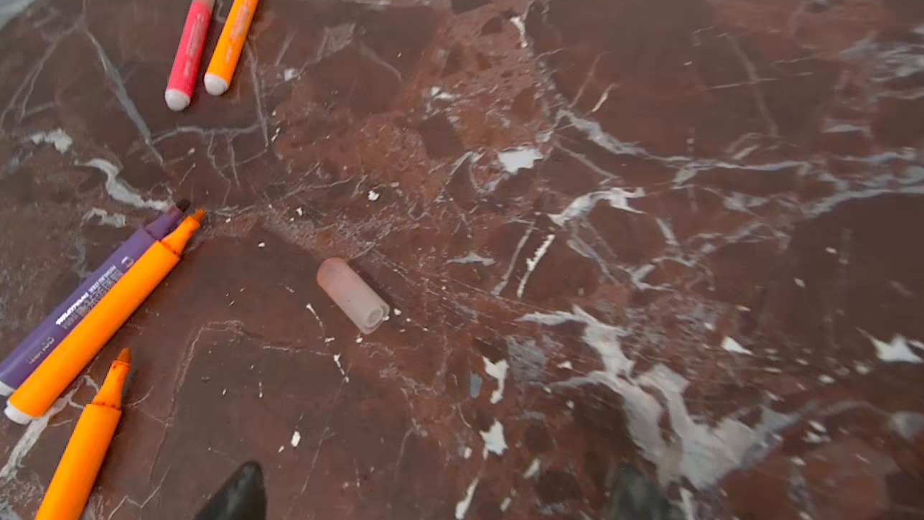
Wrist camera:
Given the location of the purple pen located at <80, 307>, the move that brings the capped orange pen located at <236, 23> there in camera terms is 4.0 cm to the left, 17.5 cm down and 10.3 cm back.
Which way the capped pink pen located at <190, 46> moves to reach the loose cap located at <353, 294>, left or right in the image: right.
The answer for where the capped pink pen located at <190, 46> is vertically in the image relative to the loose cap located at <353, 294> is up.
